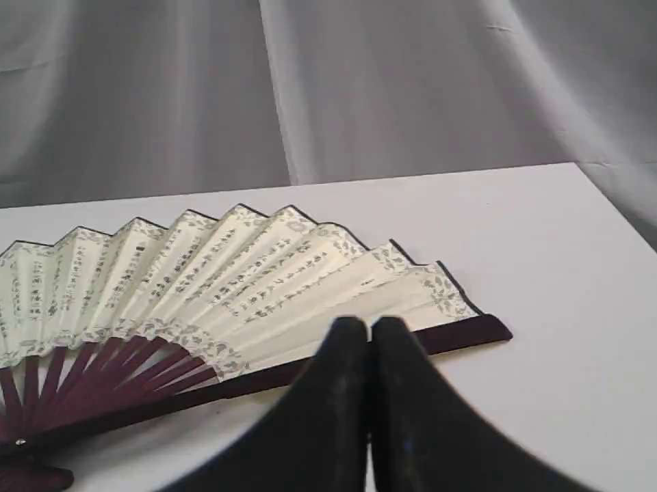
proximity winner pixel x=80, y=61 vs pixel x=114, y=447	Pixel x=114, y=447
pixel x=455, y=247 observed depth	54 centimetres
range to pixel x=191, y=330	45 centimetres
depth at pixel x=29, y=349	47 centimetres
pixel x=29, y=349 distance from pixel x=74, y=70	104 centimetres
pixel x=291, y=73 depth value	131 centimetres
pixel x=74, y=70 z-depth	135 centimetres
